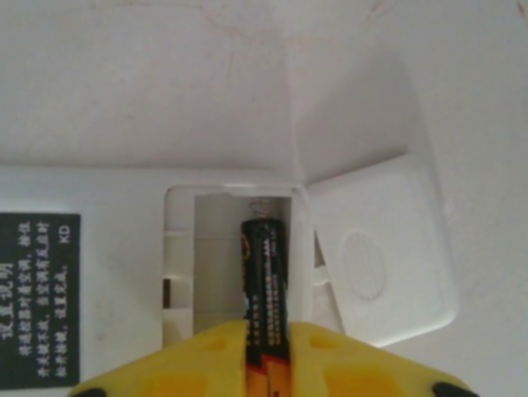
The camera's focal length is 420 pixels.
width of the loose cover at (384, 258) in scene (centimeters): 3.4
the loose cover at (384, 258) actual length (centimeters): 4.8
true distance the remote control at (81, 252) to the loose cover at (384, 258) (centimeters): 7.4
